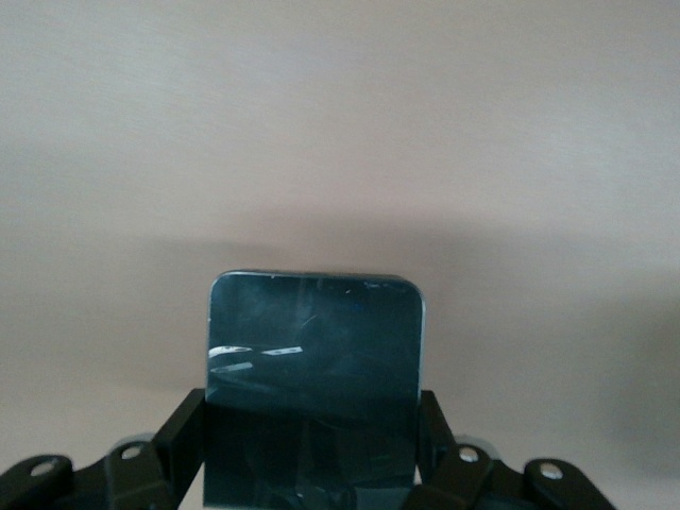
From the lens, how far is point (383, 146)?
0.701 feet

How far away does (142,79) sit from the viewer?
20.0 cm

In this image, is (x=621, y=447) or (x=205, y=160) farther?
(x=621, y=447)

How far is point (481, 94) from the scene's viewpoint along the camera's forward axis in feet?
0.691

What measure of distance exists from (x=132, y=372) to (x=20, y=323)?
0.211 ft

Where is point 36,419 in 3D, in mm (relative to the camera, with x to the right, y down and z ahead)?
(-176, 94, 235)

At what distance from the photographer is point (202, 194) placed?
21.3 centimetres

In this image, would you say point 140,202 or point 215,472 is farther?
point 140,202

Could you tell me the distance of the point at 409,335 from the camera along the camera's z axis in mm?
139

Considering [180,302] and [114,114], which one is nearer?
[114,114]

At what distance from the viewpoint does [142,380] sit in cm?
23.3

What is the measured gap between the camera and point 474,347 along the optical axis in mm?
241

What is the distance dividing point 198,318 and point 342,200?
103 mm

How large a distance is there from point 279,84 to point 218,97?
3.1 cm

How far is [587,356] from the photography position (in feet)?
0.808

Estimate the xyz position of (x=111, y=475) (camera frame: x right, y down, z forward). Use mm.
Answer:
(-58, 55, 102)

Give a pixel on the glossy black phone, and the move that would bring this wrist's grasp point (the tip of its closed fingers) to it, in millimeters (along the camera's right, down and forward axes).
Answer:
(313, 340), offset (1, -31, -23)

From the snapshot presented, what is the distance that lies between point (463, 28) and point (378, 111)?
0.058 meters
